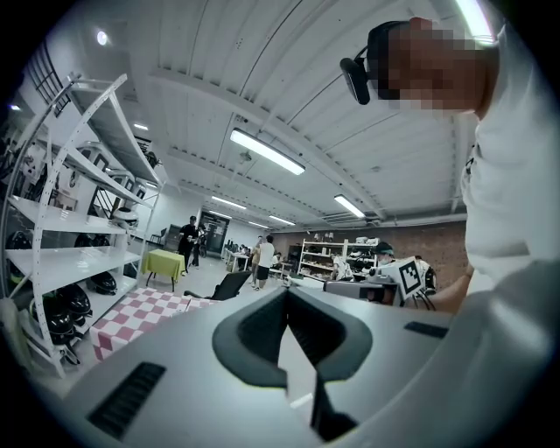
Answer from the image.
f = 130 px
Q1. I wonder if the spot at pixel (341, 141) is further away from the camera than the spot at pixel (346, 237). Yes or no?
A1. no

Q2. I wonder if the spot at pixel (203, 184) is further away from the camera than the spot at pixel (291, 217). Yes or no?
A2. no

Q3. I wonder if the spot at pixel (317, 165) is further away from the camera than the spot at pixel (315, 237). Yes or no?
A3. no

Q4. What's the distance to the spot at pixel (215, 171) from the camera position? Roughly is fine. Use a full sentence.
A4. The distance between the camera and the spot at pixel (215, 171) comes out to 2.8 metres.

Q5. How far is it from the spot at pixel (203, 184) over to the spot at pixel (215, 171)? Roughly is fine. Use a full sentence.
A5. The real-world distance between the spot at pixel (203, 184) and the spot at pixel (215, 171) is approximately 1.7 metres.

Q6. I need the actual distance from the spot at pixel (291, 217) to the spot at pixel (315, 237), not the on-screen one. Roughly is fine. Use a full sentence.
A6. The actual distance between the spot at pixel (291, 217) and the spot at pixel (315, 237) is close to 1.2 metres.

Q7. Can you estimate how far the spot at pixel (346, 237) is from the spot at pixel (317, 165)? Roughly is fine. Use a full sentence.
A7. The spot at pixel (317, 165) and the spot at pixel (346, 237) sit about 3.1 metres from each other.

